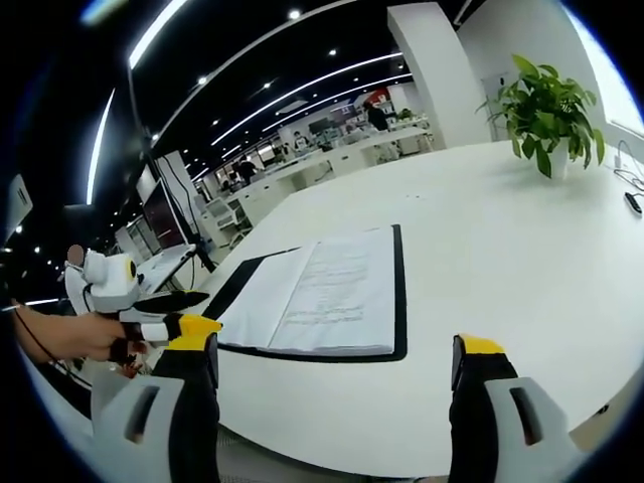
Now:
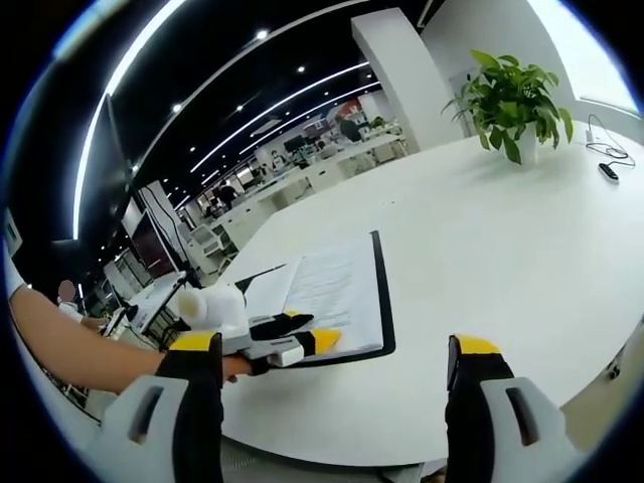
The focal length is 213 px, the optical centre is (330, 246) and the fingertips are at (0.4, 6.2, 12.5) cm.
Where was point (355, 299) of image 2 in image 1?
[370, 295]
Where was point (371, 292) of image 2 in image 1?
[387, 289]
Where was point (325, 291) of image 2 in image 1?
[339, 281]
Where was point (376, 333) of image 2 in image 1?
[388, 335]
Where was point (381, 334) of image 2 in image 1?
[393, 337]
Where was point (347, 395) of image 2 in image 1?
[351, 397]
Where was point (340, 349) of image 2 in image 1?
[349, 347]
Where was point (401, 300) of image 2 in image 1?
[418, 302]
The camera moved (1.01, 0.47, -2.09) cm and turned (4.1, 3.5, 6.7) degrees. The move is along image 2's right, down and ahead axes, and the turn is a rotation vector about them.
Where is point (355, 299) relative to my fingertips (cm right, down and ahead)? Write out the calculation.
Same point in image 1: (370, 295)
Lens distortion: small
Without the rotation = (370, 295) rotated by (-4.1, -3.5, -6.7) degrees = (364, 306)
Disparity in x = 364 - 355 = 9 px, too small to triangulate
Depth ~ 32.6 cm
Right of the camera ~ 4.0 cm
Down from the camera ~ 8.4 cm
Offset = (right, down, depth) - fingertips = (4.0, 8.4, 32.6) - (0.4, 6.2, 12.5) = (3.6, 2.2, 20.1) cm
Would the fingertips close on that exact spot? no
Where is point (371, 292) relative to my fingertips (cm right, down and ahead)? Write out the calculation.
Same point in image 1: (387, 289)
Lens distortion: small
Without the rotation = (387, 289) rotated by (-4.1, -3.5, -6.7) degrees = (380, 298)
Disparity in x = 380 - 371 = 9 px, too small to triangulate
Depth ~ 32.4 cm
Right of the camera ~ 6.5 cm
Down from the camera ~ 7.3 cm
Offset = (right, down, depth) - fingertips = (6.5, 7.3, 32.4) - (0.4, 6.2, 12.5) = (6.1, 1.1, 19.9) cm
Would the fingertips close on that exact spot? no
